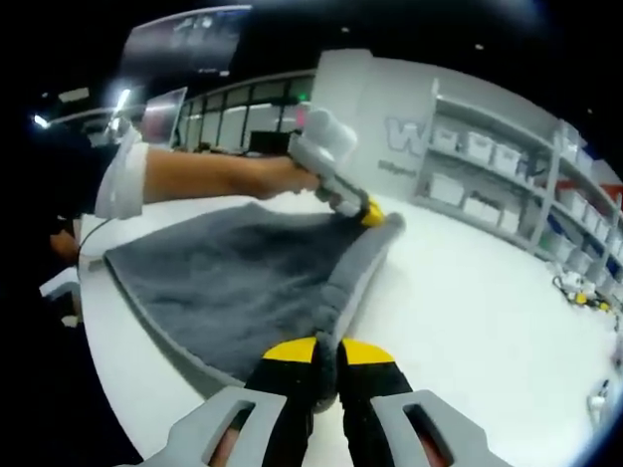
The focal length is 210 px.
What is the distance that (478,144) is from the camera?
1409mm

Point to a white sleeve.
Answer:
(120, 182)

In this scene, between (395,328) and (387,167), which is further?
(387,167)

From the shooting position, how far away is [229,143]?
4.475 m

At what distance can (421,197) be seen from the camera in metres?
1.971

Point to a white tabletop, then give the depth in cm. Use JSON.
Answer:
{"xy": [469, 314], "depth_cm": 22.7}

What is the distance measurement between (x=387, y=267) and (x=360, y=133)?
8.887ft

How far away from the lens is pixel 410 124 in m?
2.249

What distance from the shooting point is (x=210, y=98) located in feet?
14.402

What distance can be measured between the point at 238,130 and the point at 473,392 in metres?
5.181

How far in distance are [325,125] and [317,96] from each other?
2.945 meters

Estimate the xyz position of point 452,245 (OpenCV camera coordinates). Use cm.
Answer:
(40.2, 3.1, 50.8)

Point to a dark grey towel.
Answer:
[240,284]

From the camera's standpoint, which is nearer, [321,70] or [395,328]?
[395,328]

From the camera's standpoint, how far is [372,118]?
2447 millimetres

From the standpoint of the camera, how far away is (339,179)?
0.960ft

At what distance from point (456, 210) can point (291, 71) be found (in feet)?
11.941

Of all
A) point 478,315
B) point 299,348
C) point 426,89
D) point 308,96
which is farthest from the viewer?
point 308,96

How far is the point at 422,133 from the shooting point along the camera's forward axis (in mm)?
2208

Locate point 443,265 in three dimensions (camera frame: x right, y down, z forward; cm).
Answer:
(27.2, 6.4, 37.3)
